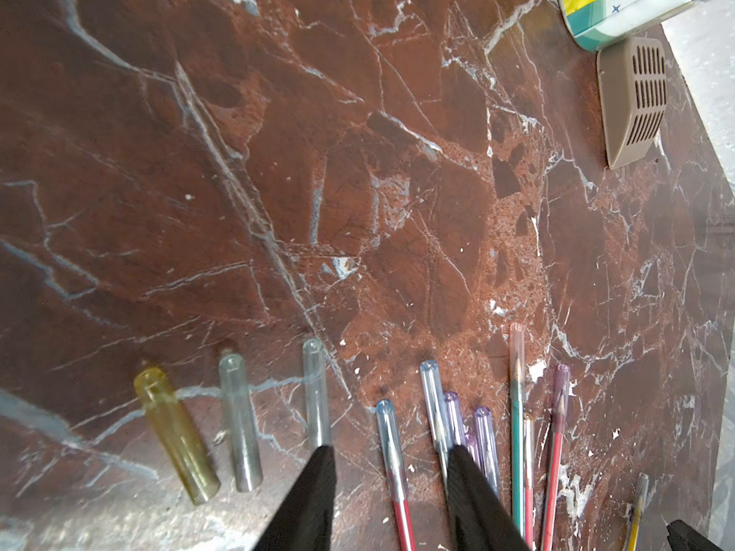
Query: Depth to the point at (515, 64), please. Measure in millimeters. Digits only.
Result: 217
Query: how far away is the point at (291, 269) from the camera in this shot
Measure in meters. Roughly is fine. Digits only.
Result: 0.15
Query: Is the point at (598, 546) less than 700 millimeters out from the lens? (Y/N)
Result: Y.
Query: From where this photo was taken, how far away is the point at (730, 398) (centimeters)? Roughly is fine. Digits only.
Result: 57
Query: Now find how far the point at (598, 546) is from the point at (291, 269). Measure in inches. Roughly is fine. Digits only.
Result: 15
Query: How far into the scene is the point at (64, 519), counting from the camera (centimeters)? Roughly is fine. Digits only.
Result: 11
